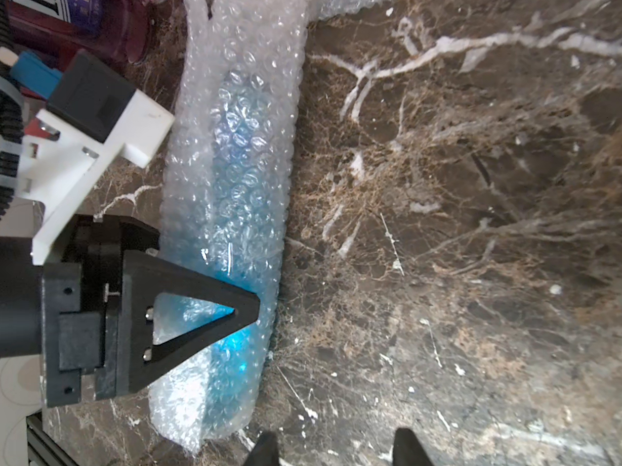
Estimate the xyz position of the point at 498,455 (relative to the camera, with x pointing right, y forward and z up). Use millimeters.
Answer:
(90, 150, -99)

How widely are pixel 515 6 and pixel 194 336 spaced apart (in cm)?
22.1

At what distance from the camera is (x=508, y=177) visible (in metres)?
0.150

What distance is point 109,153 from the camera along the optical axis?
0.167 metres

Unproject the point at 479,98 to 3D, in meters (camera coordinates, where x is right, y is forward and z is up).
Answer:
(0.080, 0.159, 0.059)

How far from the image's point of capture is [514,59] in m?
0.150

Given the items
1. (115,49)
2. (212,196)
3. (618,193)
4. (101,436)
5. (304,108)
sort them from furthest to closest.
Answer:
1. (101,436)
2. (115,49)
3. (304,108)
4. (212,196)
5. (618,193)

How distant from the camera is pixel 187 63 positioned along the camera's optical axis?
20.6 centimetres

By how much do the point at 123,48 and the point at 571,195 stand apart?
1.199 ft

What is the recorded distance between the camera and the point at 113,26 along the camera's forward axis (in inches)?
12.36

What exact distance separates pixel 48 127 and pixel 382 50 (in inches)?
6.51

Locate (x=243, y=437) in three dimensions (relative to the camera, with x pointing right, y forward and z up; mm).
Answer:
(-52, 262, -150)

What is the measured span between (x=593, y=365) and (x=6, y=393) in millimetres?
792

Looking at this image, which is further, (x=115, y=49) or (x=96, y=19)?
(x=115, y=49)

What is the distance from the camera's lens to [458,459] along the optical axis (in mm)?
162

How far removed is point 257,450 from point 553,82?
17.0 centimetres

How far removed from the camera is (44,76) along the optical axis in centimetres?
16.0

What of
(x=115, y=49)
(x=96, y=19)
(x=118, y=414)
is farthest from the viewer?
(x=118, y=414)

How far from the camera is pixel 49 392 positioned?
0.154m

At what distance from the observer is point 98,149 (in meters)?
0.166

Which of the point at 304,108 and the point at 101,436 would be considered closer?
the point at 304,108

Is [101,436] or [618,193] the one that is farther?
[101,436]

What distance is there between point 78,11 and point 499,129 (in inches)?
12.76
